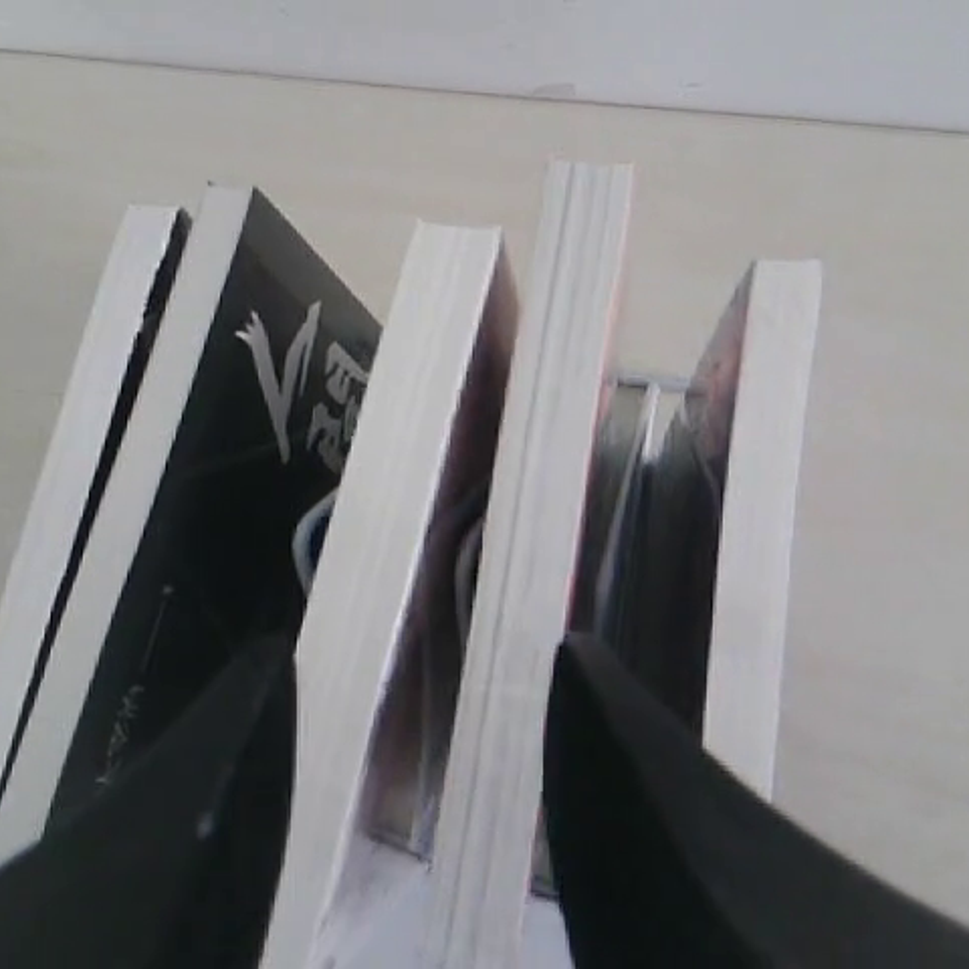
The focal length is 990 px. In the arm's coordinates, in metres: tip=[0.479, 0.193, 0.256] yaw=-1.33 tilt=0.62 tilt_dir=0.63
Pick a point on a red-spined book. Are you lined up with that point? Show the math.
Red-spined book: at (566, 445)
Where the gripper would land if lowered straight down: (499, 693)
Gap right in the picture ≈ 0.011 m
Gap up in the picture ≈ 0.042 m
Picture right, in the arm's axes = (cos(yaw), sin(yaw)) = (cos(-1.33), sin(-1.33)) = (0.238, -0.971)
Picture up, in the arm's axes = (-sin(yaw), cos(yaw)) = (0.971, 0.238)
Move = gap right × picture right + gap up × picture up = 0.011 × (0.238, -0.971) + 0.042 × (0.971, 0.238) = (0.043, -0.001) m
Target = tip + move = (0.479, 0.193) + (0.043, -0.001) = (0.522, 0.192) m
Length of the move = √(0.043² + (-0.001)²) = 0.043 m
Lined up (within 0.02 m)? 0.043 ≥ 0.02, so no
